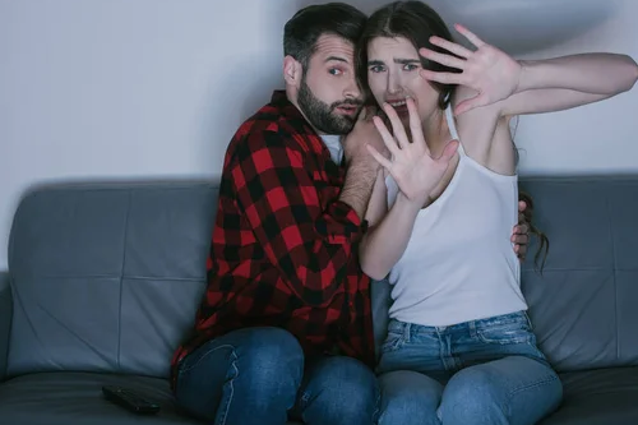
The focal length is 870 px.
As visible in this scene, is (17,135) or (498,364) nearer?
(498,364)

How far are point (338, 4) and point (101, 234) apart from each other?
910 millimetres

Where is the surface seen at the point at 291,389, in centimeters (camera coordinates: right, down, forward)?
(-6, 36, 177)

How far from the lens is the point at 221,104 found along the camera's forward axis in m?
2.61

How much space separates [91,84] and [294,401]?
1317mm

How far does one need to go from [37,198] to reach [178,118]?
472mm

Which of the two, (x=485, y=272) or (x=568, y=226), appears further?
(x=568, y=226)

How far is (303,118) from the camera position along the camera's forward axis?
6.90 feet

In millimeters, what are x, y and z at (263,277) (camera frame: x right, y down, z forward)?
(-130, 152, 2027)

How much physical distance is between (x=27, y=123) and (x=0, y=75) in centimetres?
16

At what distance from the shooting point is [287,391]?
176 cm

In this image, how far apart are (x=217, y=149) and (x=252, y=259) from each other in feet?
2.25

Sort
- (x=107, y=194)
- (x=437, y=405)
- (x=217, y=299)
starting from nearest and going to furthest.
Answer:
1. (x=437, y=405)
2. (x=217, y=299)
3. (x=107, y=194)

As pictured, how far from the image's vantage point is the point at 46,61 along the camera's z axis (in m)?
2.65

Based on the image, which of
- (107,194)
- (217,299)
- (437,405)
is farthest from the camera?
(107,194)

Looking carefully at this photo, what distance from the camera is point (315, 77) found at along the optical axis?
2072 mm

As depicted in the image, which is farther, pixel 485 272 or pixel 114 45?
pixel 114 45

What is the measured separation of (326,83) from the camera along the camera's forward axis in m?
2.07

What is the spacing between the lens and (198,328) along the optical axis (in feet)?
6.81

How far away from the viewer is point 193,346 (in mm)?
2005

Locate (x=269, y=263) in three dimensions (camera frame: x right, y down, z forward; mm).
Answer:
(-115, 119, 2025)

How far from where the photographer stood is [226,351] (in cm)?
183

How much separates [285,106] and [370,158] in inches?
9.7
